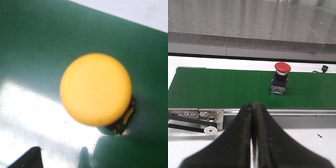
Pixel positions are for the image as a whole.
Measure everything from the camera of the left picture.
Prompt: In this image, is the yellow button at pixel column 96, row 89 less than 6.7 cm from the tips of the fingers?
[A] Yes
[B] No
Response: A

